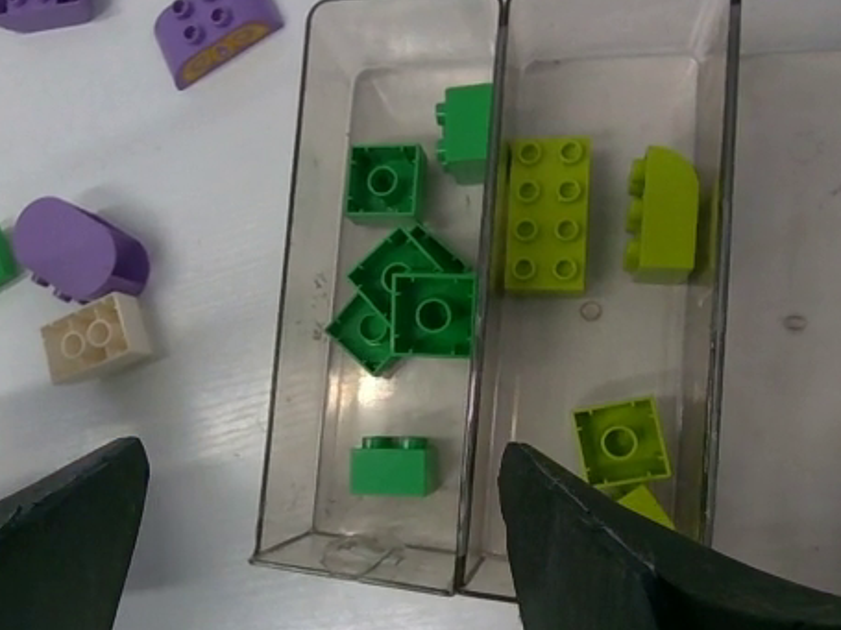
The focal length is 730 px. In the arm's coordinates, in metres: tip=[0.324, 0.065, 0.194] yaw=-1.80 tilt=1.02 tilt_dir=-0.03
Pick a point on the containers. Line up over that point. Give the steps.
Containers: pixel (501, 39)
Spot straight below the gripper: (465, 453)
Gap right in the image ≈ 0.027 m
Gap up in the image ≈ 0.153 m
Image right, in the arm's axes = (cos(yaw), sin(yaw)) = (cos(-1.80), sin(-1.80)) = (-0.227, -0.974)
Image up, in the arm's axes = (-sin(yaw), cos(yaw)) = (0.974, -0.227)
Move = gap right × image right + gap up × image up = 0.027 × (-0.227, -0.974) + 0.153 × (0.974, -0.227) = (0.143, -0.061) m
Target = tip + move = (0.324, 0.065) + (0.143, -0.061) = (0.467, 0.004) m
Length of the move = √(0.143² + (-0.061)²) = 0.155 m
Already lined up (within 0.02 m)? 0.155 ≥ 0.02, so no
